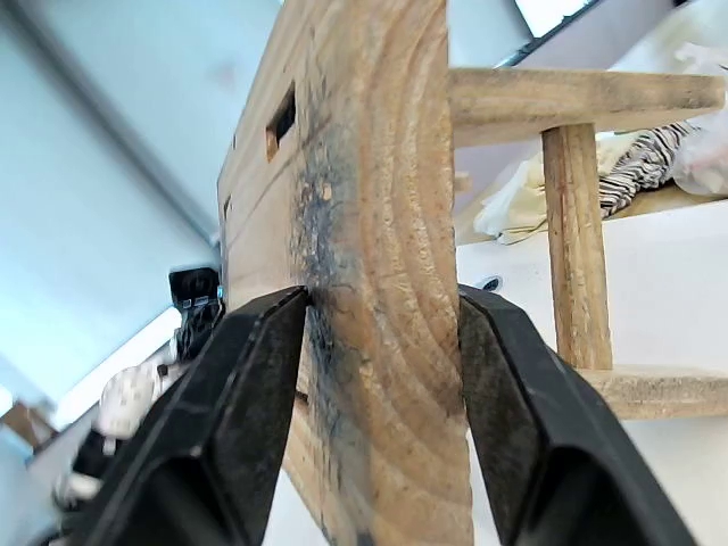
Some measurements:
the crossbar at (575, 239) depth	0.153 meters
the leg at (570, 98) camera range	0.123 meters
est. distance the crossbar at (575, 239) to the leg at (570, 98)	0.058 meters
